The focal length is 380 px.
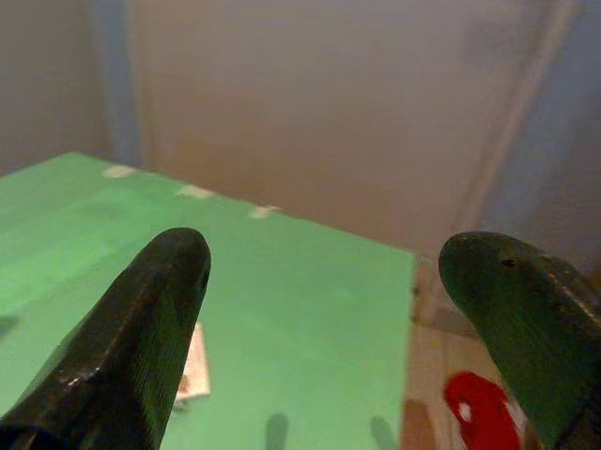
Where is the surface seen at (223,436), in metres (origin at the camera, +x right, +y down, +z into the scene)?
(-0.059, 0.168, 0.298)

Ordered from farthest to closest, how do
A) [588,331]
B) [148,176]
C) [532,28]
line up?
1. [532,28]
2. [148,176]
3. [588,331]

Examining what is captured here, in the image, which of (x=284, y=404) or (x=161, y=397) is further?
(x=284, y=404)

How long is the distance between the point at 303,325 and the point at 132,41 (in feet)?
3.111

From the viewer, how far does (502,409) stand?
2.955 feet

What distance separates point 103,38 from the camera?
3.219 feet

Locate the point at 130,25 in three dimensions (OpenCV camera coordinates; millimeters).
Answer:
(-435, -512, 980)

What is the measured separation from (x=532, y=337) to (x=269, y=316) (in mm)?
357

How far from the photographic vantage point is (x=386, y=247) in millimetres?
569

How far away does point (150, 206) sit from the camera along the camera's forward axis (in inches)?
22.16

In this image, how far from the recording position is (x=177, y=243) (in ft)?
0.285

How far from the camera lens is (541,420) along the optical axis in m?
0.072

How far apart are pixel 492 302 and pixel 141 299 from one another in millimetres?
72

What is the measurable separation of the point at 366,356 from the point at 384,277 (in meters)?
0.142

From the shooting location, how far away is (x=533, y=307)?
0.233ft

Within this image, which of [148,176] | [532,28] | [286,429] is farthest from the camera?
[532,28]

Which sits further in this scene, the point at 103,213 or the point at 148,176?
the point at 148,176

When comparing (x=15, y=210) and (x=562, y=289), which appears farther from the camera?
(x=15, y=210)

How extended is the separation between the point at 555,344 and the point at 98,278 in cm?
44.3

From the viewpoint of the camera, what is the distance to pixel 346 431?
1.037 feet

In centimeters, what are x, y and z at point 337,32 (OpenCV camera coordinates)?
(8.7, -42.8, 84.7)

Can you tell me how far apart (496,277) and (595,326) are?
2.1 centimetres

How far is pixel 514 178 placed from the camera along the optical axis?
87.7cm
